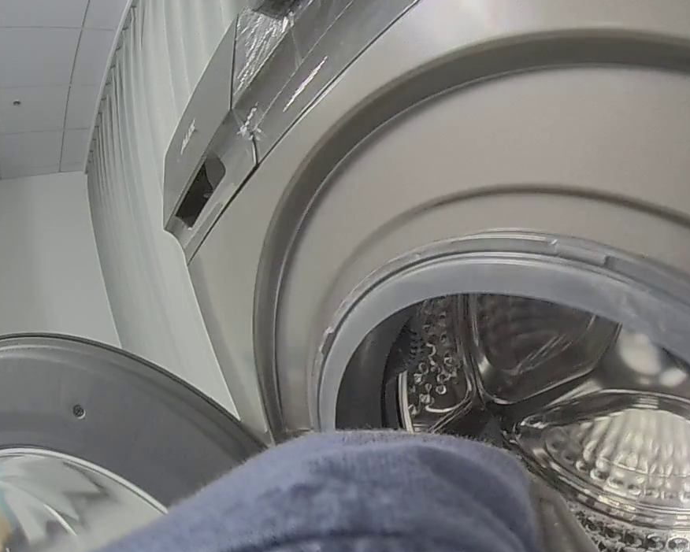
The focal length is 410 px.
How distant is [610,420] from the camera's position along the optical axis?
1.294ft

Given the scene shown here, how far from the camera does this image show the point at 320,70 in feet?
0.639

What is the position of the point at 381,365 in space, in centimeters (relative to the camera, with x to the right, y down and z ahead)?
(2.3, 6.1, 28.0)

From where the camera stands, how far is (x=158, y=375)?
1.066 ft

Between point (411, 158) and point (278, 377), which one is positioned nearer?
point (411, 158)

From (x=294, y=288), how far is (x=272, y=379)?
9.7 centimetres

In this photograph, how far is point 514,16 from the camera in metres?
0.114

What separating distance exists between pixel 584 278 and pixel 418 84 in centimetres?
10.0

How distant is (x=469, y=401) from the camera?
1.758 feet

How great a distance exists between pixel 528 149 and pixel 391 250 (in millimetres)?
86

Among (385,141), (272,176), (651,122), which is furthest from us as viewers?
(272,176)

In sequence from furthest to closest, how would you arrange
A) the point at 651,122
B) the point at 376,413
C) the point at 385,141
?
the point at 376,413 → the point at 385,141 → the point at 651,122

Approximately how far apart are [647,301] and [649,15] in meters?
0.089

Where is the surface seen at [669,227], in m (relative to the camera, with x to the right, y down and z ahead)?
(0.095, -0.015, 0.095)

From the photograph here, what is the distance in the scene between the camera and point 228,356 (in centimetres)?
38.9

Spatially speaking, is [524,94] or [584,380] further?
[584,380]

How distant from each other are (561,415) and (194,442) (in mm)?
407

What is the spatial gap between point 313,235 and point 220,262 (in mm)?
133

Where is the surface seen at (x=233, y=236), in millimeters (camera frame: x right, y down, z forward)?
(-83, -28, 313)

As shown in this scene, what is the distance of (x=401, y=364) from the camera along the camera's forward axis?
0.291 m

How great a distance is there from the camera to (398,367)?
0.960ft

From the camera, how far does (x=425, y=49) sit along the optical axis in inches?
5.70

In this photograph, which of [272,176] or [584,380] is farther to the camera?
[584,380]
